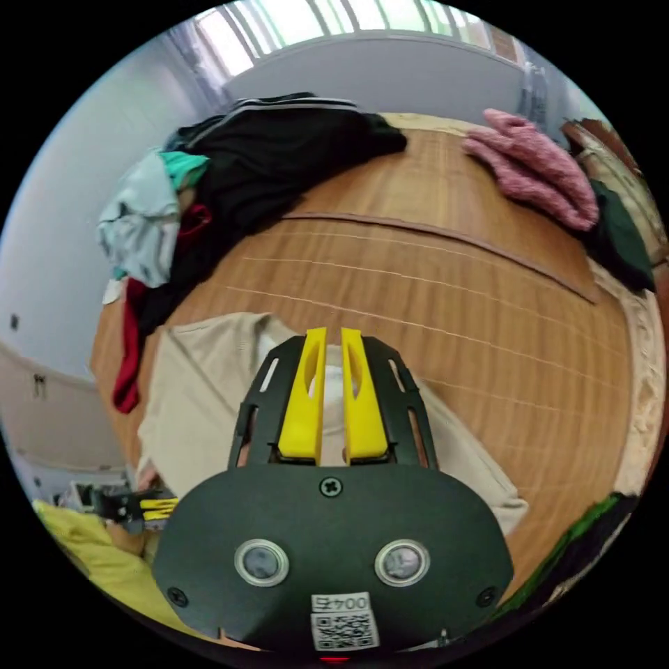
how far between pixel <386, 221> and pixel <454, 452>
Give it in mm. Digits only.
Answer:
325
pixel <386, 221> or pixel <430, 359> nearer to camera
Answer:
pixel <430, 359>
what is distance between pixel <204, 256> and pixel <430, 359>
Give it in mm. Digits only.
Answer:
443
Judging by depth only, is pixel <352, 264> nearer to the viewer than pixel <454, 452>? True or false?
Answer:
False
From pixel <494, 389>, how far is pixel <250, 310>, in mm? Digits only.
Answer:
358
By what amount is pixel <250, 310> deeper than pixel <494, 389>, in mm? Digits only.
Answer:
116
